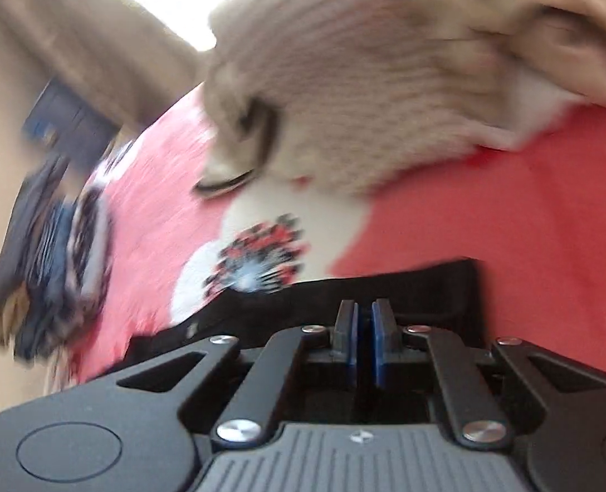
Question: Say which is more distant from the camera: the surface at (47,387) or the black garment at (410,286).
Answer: The surface at (47,387)

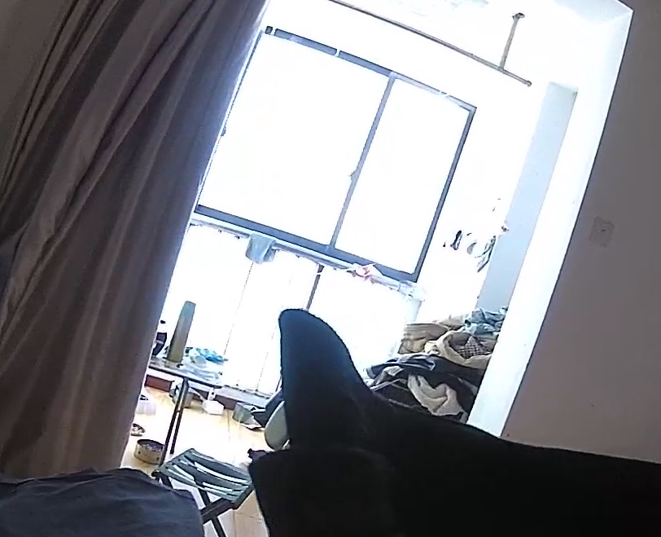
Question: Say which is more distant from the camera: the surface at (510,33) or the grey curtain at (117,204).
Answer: The surface at (510,33)

